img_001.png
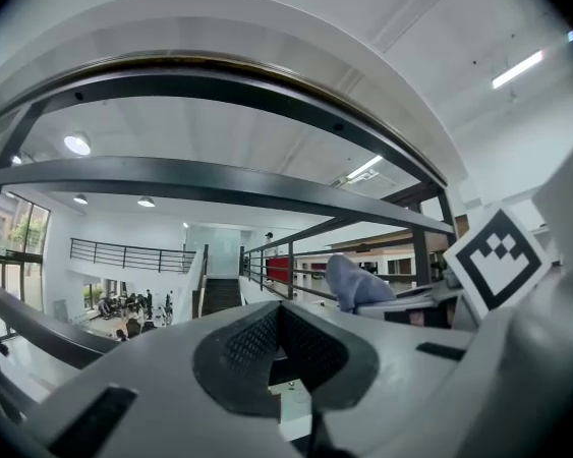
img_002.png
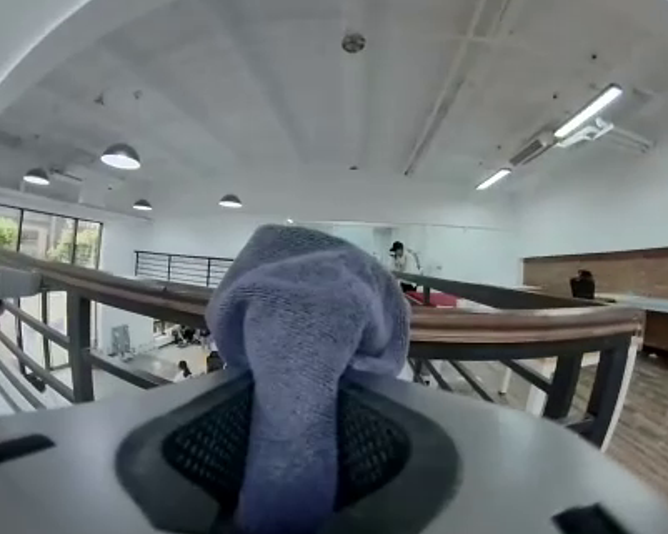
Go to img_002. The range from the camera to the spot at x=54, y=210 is 4.0 meters.
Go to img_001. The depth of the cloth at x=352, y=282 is 0.2 meters.
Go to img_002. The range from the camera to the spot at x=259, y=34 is 2.2 meters.
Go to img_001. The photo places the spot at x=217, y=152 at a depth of 3.9 meters.
